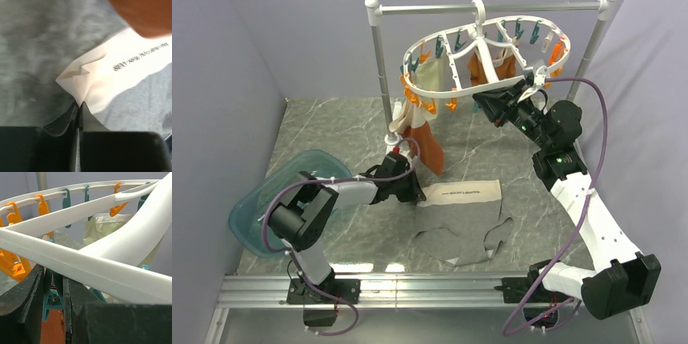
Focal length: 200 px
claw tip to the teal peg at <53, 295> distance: 2.0 centimeters
